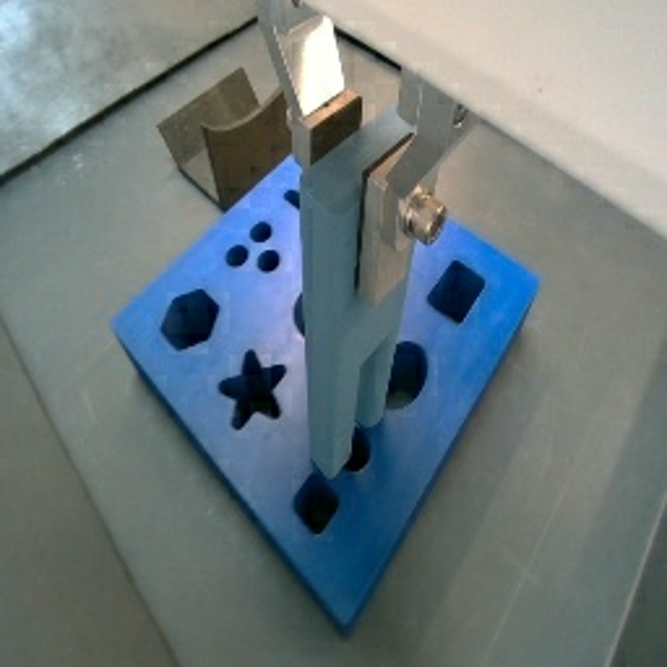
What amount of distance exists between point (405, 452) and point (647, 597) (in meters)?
0.159

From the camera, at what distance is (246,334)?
29.0 cm

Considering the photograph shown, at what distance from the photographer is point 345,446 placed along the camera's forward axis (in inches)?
8.46

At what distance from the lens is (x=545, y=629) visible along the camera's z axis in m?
0.243

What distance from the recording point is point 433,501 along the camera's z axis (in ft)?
0.920

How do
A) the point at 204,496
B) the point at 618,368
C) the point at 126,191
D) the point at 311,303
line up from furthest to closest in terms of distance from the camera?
the point at 126,191 > the point at 618,368 > the point at 204,496 > the point at 311,303

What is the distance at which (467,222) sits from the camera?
1.319 ft

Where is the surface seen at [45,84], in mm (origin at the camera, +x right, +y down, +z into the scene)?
(-333, -225, 480)

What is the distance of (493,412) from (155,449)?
0.844ft

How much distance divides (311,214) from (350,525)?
14.8 cm

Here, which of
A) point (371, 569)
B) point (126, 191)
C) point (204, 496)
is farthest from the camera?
point (126, 191)

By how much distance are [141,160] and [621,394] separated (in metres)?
0.507

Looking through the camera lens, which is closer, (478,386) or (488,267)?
(478,386)

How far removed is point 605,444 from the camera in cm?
29.3

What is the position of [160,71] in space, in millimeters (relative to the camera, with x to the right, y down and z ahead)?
(-222, -267, 542)

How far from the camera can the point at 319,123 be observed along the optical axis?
0.402 ft

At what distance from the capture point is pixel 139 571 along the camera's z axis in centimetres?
26.8

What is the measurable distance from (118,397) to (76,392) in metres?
0.037

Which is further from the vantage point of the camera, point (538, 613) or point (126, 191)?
point (126, 191)

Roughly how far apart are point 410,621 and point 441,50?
245 millimetres

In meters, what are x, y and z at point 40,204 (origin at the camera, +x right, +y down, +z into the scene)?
(-0.315, -0.109, 0.445)

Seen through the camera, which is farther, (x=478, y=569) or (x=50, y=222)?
(x=50, y=222)

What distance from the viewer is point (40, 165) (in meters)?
0.478
